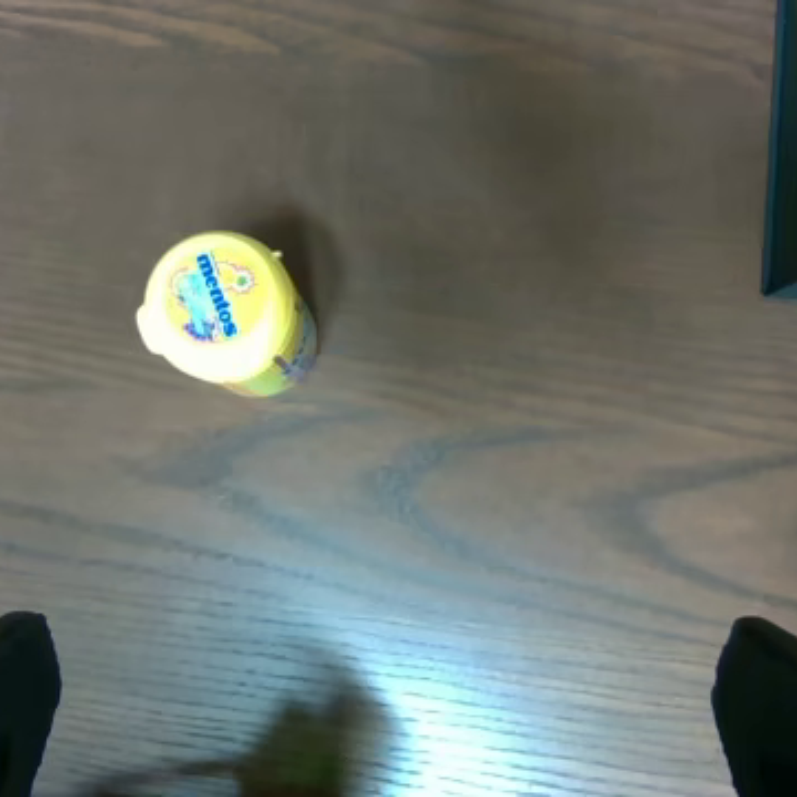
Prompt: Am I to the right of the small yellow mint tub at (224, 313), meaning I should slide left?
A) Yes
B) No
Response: A) Yes

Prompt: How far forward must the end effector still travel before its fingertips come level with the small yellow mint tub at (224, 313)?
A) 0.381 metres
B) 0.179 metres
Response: B) 0.179 metres

